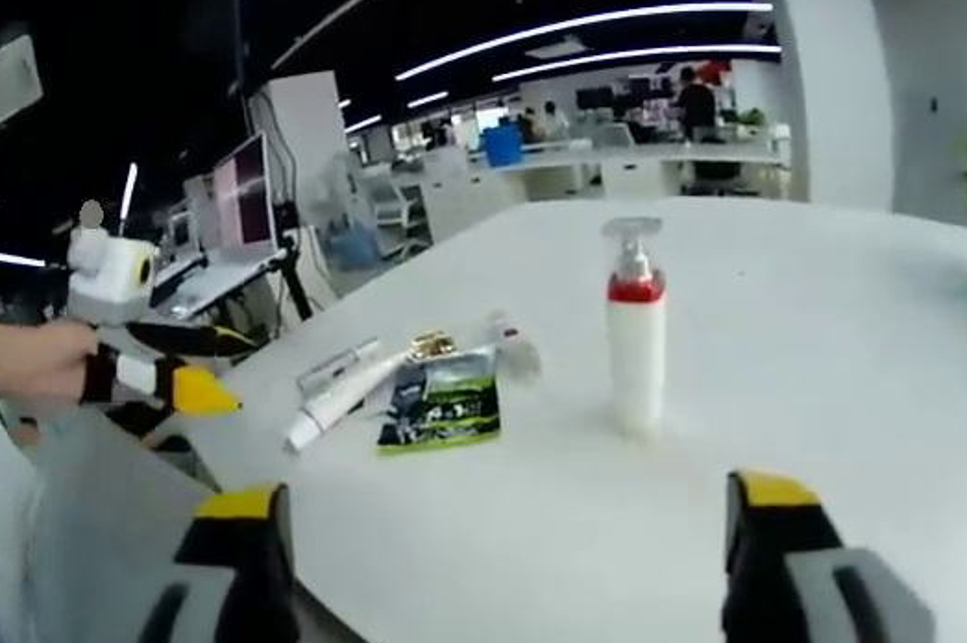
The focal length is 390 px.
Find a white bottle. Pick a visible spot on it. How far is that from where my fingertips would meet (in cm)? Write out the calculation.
Where the fingertips would meet: at (539, 469), depth ≈ 12.8 cm
White bottle: at (635, 294), depth ≈ 24.1 cm
Forward = object depth − fingertip depth = 24.1 − 12.8 = 11.3 cm
Right of the fingertips ≈ 7.2 cm
Down from the fingertips ≈ -6.6 cm
Total distance = √(forward² + right² + down²) = √(11.3² + 7.2² + (-6.6)²) = 14.9 cm
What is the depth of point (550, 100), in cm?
514.0
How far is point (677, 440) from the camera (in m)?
0.272
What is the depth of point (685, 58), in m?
4.544
